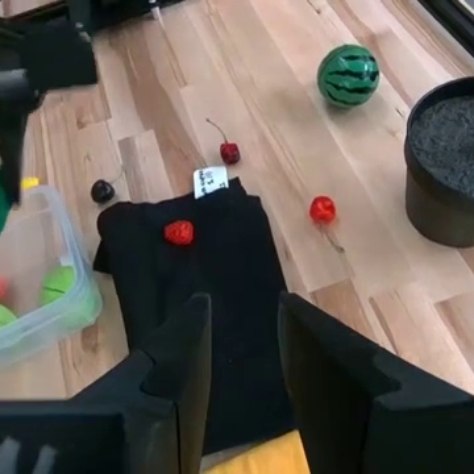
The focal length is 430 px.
Sweeping sideways from the photo's centre, which direction gets you to the edge without ever passing the red berry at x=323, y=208, left or right? Return JSON.
Answer: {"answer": "left"}
Pulling the red berry to centre it in the picture: is the leading edge its left or right side? Return JSON.
Answer: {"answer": "left"}
